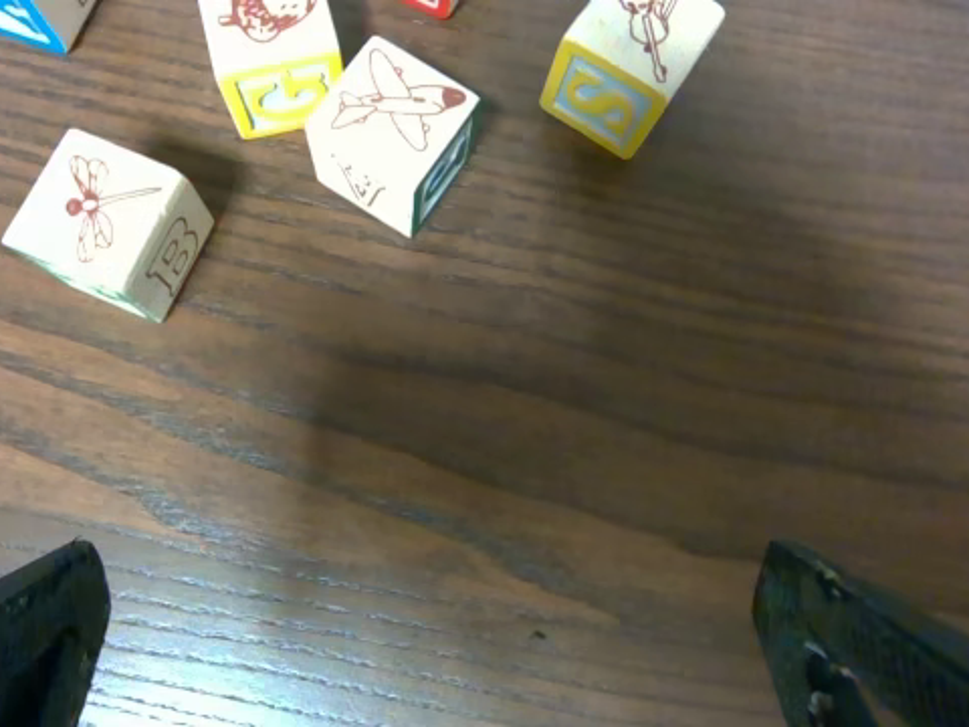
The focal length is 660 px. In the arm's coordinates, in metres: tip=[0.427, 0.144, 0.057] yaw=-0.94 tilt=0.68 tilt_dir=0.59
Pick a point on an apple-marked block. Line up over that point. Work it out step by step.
Apple-marked block: pixel (271, 37)
Where the gripper would land: (411, 573)
Offset right in the image ≈ -0.035 m
Offset up in the image ≈ 0.122 m
Image right, in the arm's axes = (cos(yaw), sin(yaw)) = (cos(-0.94), sin(-0.94)) = (0.590, -0.808)
Image up, in the arm's axes = (-sin(yaw), cos(yaw)) = (0.808, 0.590)
Move = offset right * image right + offset up * image up = -0.035 * (0.590, -0.808) + 0.122 * (0.808, 0.590) = (0.078, 0.100) m
Goal = tip + move = (0.427, 0.144) + (0.078, 0.100) = (0.505, 0.244) m
Distance to move = sqrt(0.078^2 + 0.100^2) = 0.127 m
Already lined up (within 0.02 m)? 0.127 >= 0.02, so no
